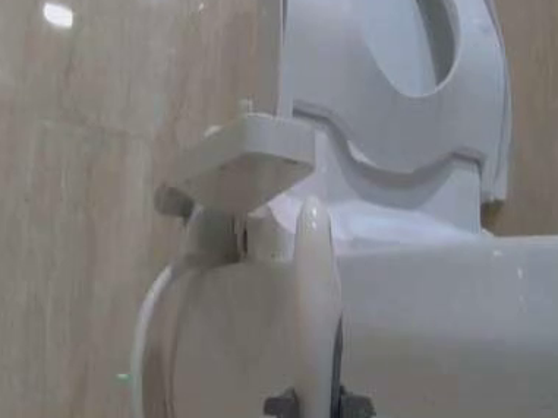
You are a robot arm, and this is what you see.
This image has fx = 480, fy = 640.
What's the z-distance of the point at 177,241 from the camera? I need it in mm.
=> 851mm
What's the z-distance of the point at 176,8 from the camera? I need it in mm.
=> 878mm
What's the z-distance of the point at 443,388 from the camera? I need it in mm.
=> 323mm
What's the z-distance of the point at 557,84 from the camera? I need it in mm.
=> 970mm
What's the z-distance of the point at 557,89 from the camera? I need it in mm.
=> 968mm
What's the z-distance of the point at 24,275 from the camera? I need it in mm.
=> 693mm
